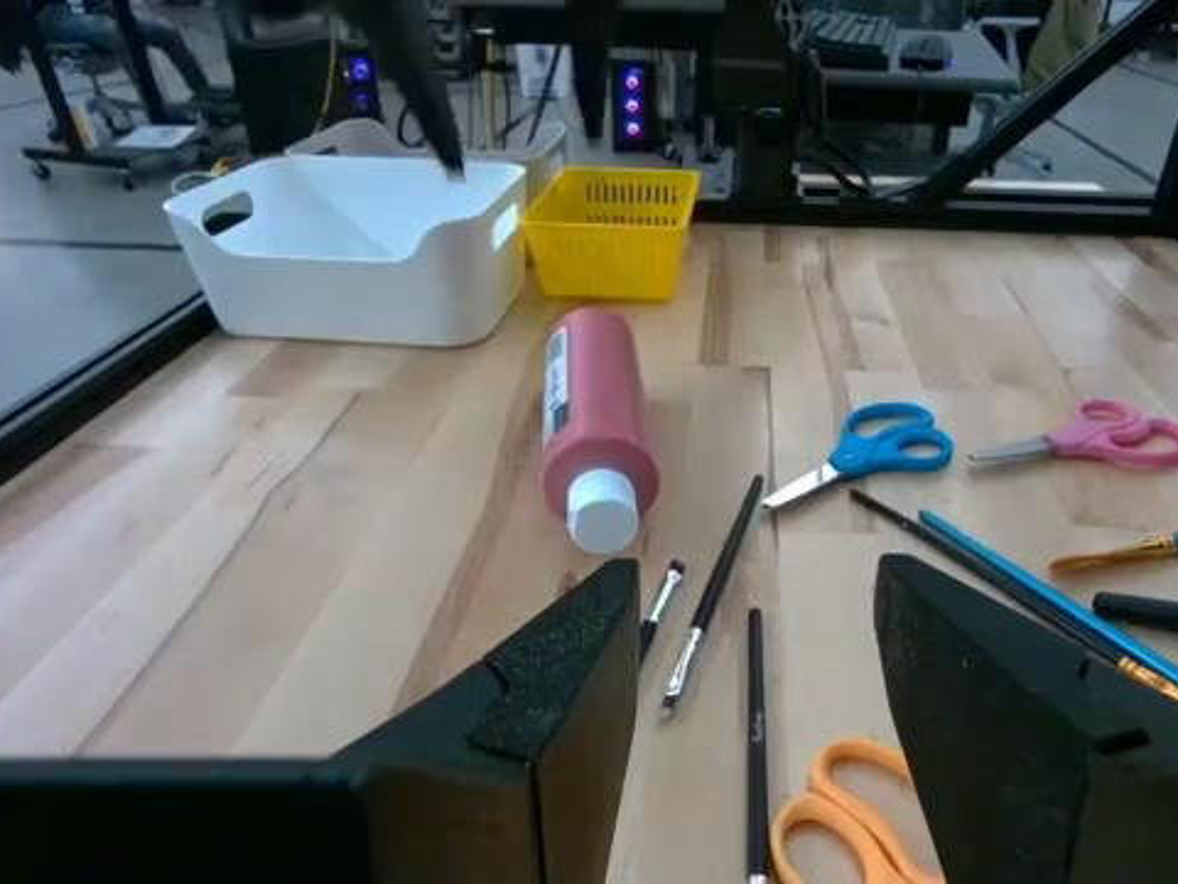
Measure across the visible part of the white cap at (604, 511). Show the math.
Physical span ~ 2.7 cm
Edges: (568, 511), (636, 511)
Span in the image = 636 - 568 = 68 px
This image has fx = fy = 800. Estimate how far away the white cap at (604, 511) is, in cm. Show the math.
Depth = focal length * physical span / span in the image = 800 * 2.7 / 68 = 31.8 cm
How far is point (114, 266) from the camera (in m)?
2.965
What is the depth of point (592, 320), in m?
0.403
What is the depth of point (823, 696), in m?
0.274
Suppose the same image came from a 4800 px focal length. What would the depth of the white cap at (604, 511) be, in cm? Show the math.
Depth = focal length * physical span / span in the image = 4800 * 2.7 / 68 = 190.6 cm
